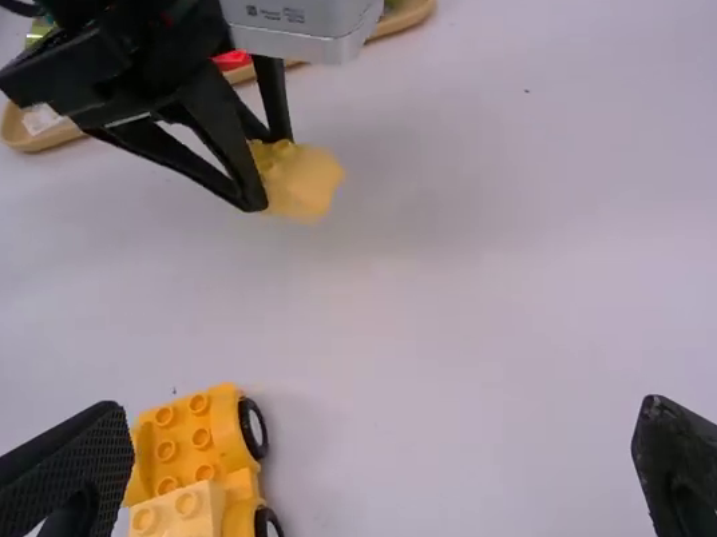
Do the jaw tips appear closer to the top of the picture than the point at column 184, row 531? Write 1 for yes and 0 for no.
1.
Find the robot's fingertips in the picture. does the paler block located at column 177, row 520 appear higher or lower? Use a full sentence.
The paler block located at column 177, row 520 is lower in the picture.
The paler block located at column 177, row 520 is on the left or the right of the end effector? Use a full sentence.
To bring the tool in line with the paler block located at column 177, row 520, nudge it left.
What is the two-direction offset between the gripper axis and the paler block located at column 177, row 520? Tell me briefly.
It's 7.3cm to the left and 10.1cm down.
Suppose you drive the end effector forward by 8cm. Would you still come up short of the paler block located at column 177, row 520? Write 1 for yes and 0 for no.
0
